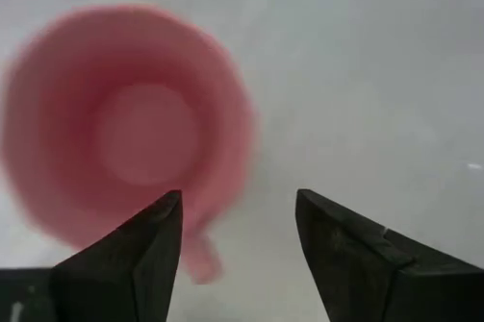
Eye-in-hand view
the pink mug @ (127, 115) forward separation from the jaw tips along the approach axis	0.10 m.
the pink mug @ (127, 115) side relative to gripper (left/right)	Left.
